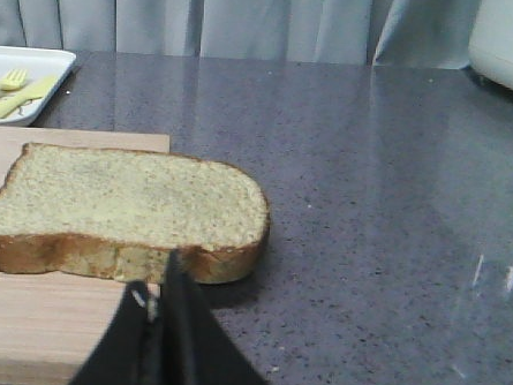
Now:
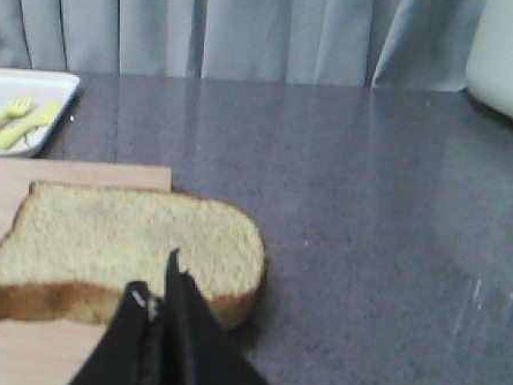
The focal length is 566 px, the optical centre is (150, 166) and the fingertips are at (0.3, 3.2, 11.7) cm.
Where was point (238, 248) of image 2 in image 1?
[239, 205]
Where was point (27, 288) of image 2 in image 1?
[18, 240]
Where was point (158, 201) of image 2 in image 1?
[156, 161]
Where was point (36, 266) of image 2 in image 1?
[28, 220]
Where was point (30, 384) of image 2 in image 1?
[21, 331]
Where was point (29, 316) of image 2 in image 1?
[21, 268]
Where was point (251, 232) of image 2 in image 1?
[253, 191]
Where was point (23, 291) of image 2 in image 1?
[14, 242]
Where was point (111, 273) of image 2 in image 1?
[107, 226]
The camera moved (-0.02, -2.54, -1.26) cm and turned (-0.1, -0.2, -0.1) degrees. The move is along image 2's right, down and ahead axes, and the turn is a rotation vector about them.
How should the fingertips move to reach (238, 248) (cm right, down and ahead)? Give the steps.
Match in image 1: (239, 205)
Lens distortion: small
Without the rotation = (239, 205) rotated by (0.1, 0.2, 0.1) degrees = (241, 204)
Disparity in y = 204 - 248 = -44 px
Pixels from centre = 204 - 166 = 38 px
Depth = (focal length · move down - pixels from centre · move ahead) / disparity = (566 · (-2.54) - 38 · (-1.26)) / (-44) = (-1437.64 - (-47.88)) / (-44) = -1389.76 / (-44) = 31.6 cm
Right of the camera = (x - centre x) · depth / focal length = (238 - 150) · 31.6 / 566 = 4.9 cm
Down from the camera = (y - centre y) · depth / focal length = (248 - 166) · 31.6 / 566 = 4.6 cm
Offset = (right, down, depth) - fingertips = (4.9, 4.6, 31.6) - (0.3, 3.2, 11.7) = (4.6, 1.4, 19.9) cm
If I closed now, would that point be between the fingertips? no
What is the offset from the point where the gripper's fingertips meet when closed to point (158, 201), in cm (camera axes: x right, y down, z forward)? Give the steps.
Match in image 1: (156, 161)
Lens distortion: small
Without the rotation = (156, 161) rotated by (0.1, 0.2, 0.1) degrees = (158, 160)
Disparity in y = 160 - 201 = -41 px
Pixels from centre = 160 - 166 = -6 px
Depth = (focal length · move down - pixels from centre · move ahead) / disparity = (566 · (-2.54) - (-6) · (-1.26)) / (-41) = (-1437.64 - 7.56) / (-41) = -1445.2 / (-41) = 35.2 cm
Right of the camera = (x - centre x) · depth / focal length = (158 - 150) · 35.2 / 566 = 0.5 cm
Down from the camera = (y - centre y) · depth / focal length = (201 - 166) · 35.2 / 566 = 2.2 cm
Offset = (right, down, depth) - fingertips = (0.5, 2.2, 35.2) - (0.3, 3.2, 11.7) = (0.2, -1.0, 23.5) cm
If I closed now, would that point be between the fingertips? no
